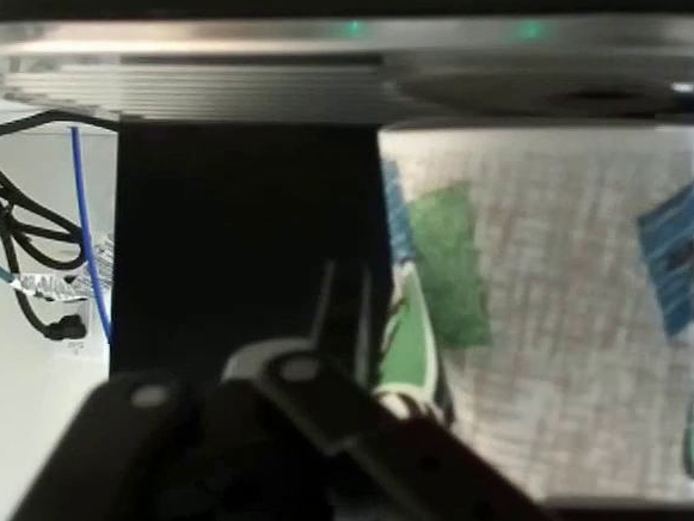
Taking the surface at (250, 409) as the reference, the surface at (182, 338) is farther away by one hundred forty-two millimetres.
The distance separating the surface at (182, 338) and the surface at (139, 454) is roughly one hundred fifty-nine millimetres.
The surface at (19, 142) is at a depth of nine hundred three millimetres.
In this image, the depth of the surface at (4, 226) is roughly eight hundred seventy-nine millimetres.
The depth of the surface at (139, 454) is one hundred three millimetres.
